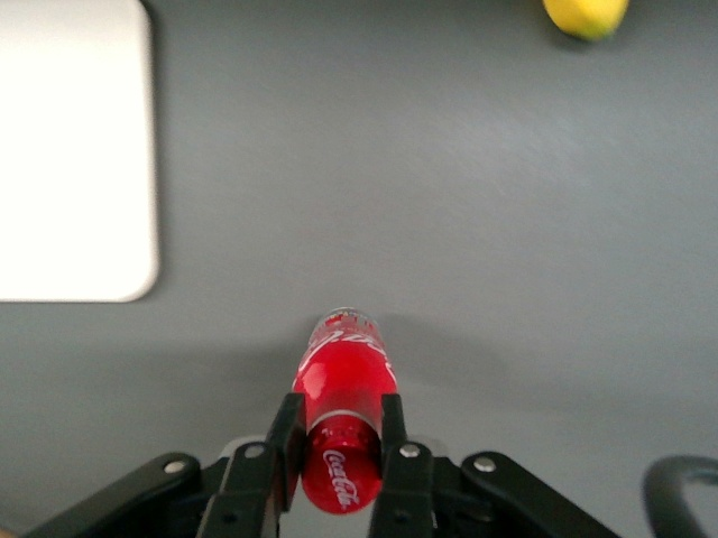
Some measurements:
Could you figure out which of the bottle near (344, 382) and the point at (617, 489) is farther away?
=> The point at (617, 489) is further away.
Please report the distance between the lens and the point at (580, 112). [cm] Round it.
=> The camera is 36 cm from the point at (580, 112).
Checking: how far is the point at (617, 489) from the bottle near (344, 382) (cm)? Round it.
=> It's about 34 cm.
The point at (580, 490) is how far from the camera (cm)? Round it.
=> Around 38 cm.
